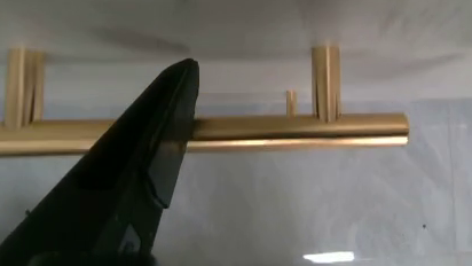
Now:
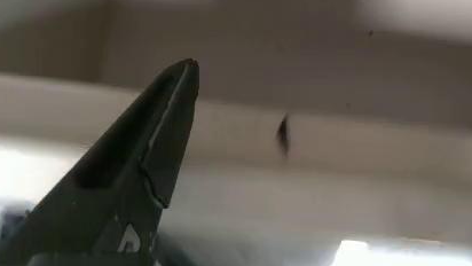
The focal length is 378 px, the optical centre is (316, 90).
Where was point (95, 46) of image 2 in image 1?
out of view
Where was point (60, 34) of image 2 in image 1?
out of view
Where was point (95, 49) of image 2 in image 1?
out of view
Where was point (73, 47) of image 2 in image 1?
out of view
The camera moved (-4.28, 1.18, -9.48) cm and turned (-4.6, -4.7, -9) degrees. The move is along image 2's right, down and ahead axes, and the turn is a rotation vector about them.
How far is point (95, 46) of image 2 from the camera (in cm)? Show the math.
Match in image 1: out of view, so can't triangulate
Depth: about 25.6 cm
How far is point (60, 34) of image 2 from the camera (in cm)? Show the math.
Match in image 1: out of view, so can't triangulate
Depth: about 22.5 cm
